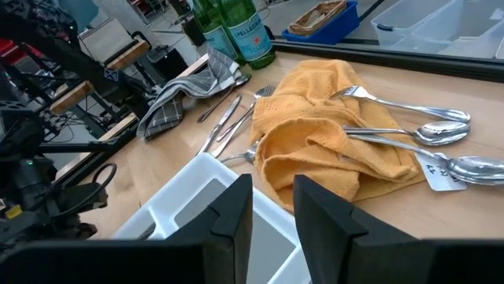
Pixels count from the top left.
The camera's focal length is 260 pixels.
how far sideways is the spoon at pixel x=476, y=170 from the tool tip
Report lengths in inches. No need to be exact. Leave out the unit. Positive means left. -9
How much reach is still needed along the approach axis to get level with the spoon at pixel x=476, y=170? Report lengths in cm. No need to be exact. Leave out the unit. 13
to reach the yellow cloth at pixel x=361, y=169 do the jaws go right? Yes.
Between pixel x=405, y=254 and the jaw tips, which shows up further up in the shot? The jaw tips.
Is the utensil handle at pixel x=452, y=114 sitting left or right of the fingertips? right
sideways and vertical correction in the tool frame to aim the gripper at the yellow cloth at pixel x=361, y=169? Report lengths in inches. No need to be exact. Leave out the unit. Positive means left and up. [-4, -3]
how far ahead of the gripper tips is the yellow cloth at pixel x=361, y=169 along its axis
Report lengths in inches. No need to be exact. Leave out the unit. 6
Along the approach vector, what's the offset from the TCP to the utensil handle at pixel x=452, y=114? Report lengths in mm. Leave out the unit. 217
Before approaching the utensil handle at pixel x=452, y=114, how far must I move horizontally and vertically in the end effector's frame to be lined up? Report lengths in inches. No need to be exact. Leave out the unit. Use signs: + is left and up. [-10, -1]
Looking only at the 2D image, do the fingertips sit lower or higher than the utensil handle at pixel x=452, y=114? Lower.
